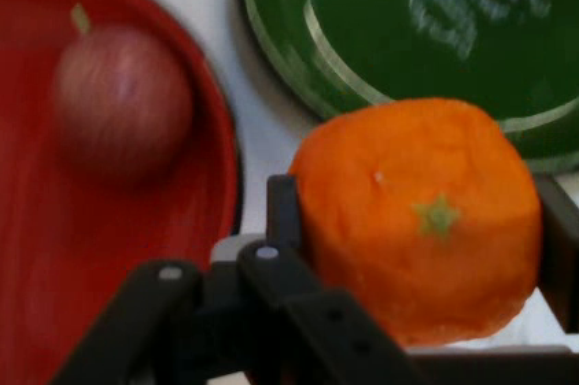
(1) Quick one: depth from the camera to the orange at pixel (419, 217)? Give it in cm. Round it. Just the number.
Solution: 15
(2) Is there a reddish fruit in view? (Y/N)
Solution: Y
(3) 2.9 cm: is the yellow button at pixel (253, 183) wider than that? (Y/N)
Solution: not in this picture
